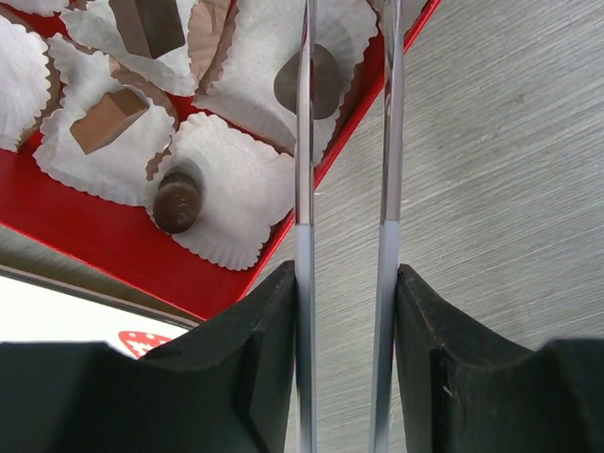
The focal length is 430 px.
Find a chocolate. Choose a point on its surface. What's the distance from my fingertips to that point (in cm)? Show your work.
Where the fingertips would meet: pixel (344, 271), depth ≈ 14.9 cm
Chocolate: pixel (145, 9), depth ≈ 18.6 cm
Forward = object depth − fingertip depth = 18.6 − 14.9 = 3.7 cm
Right of the fingertips ≈ -8.7 cm
Down from the fingertips ≈ -10.9 cm
Total distance = √(forward² + right² + down²) = √(3.7² + (-8.7)² + (-10.9)²) = 14.4 cm
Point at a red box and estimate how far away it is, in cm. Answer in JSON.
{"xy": [104, 232], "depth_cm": 22.8}
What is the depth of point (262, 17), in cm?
20.1
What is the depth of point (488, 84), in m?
0.214
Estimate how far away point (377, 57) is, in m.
0.194
